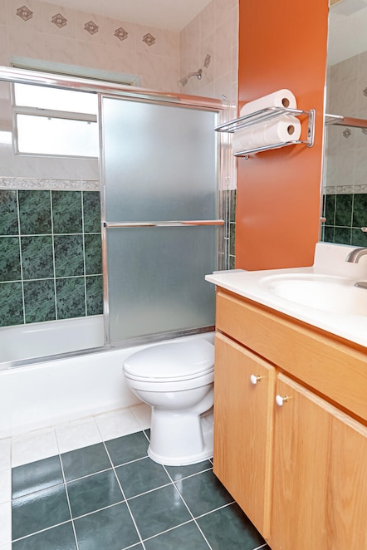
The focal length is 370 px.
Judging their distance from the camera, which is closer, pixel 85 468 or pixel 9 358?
pixel 85 468

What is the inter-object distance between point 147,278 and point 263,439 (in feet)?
3.74

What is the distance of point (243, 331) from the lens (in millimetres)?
1199

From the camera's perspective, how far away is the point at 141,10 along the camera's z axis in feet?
7.61

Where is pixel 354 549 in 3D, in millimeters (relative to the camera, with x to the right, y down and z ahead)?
(362, 571, 796)

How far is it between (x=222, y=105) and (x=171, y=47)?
96 centimetres

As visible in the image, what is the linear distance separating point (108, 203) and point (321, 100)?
1.11m

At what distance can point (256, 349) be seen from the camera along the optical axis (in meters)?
1.13

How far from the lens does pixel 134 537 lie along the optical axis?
1.32m

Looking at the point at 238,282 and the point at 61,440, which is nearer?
the point at 238,282

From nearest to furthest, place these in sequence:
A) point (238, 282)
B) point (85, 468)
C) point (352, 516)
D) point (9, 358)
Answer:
point (352, 516) → point (238, 282) → point (85, 468) → point (9, 358)

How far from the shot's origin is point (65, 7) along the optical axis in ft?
7.57

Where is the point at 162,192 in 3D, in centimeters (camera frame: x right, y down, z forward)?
(-11, -46, 200)

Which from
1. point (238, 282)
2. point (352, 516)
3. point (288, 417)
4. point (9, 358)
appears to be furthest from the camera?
point (9, 358)

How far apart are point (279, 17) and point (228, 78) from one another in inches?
19.2

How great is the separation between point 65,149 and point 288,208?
168cm

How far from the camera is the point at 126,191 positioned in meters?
1.91

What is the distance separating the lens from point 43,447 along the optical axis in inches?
71.2

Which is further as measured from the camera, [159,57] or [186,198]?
[159,57]

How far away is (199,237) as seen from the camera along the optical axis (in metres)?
2.17

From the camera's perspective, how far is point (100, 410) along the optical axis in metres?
2.06

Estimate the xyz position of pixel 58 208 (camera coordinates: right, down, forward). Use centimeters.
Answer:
(-86, -47, 255)

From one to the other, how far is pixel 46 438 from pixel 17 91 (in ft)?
6.77
